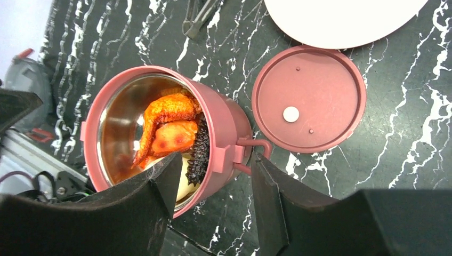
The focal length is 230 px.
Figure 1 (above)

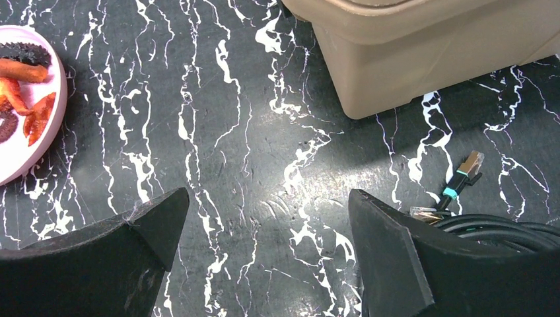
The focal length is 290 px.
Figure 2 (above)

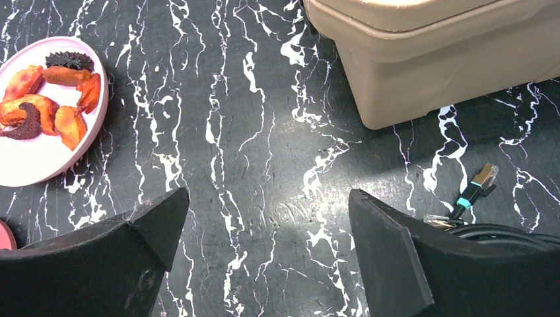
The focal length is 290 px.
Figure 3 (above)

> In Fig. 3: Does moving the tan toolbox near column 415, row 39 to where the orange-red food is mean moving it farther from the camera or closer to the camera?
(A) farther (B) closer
(A)
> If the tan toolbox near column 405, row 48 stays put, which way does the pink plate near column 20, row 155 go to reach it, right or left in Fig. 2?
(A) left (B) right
(B)
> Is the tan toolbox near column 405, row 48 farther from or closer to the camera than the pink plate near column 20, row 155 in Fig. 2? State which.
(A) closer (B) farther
(A)
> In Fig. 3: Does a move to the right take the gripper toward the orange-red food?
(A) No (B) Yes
(A)
